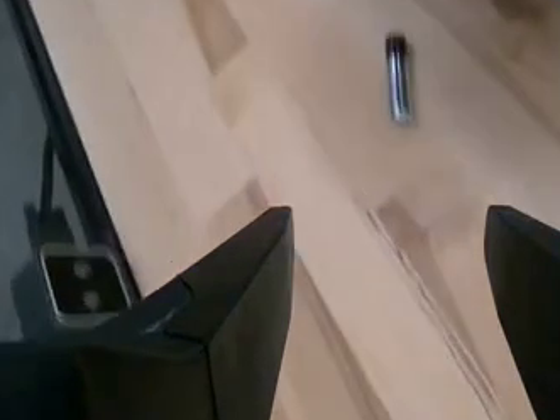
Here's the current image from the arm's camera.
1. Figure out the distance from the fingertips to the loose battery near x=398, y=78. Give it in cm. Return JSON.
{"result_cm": 15.9}
